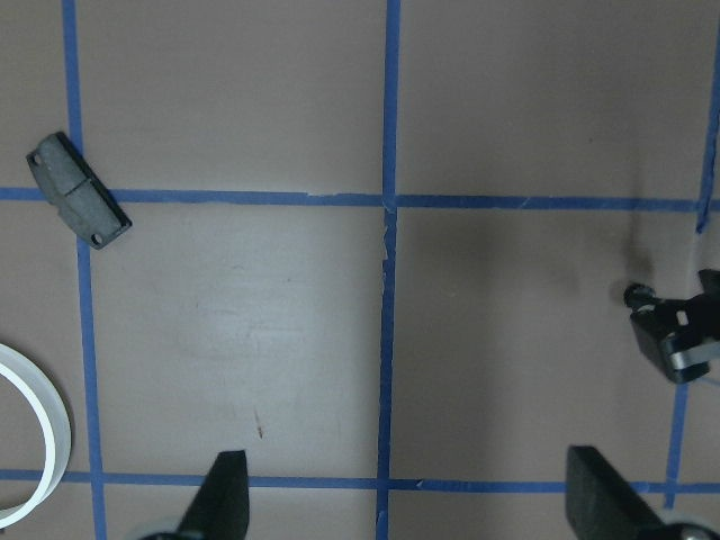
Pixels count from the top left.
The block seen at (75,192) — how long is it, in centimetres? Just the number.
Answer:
8.8
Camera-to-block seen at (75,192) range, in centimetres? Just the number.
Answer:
39.3
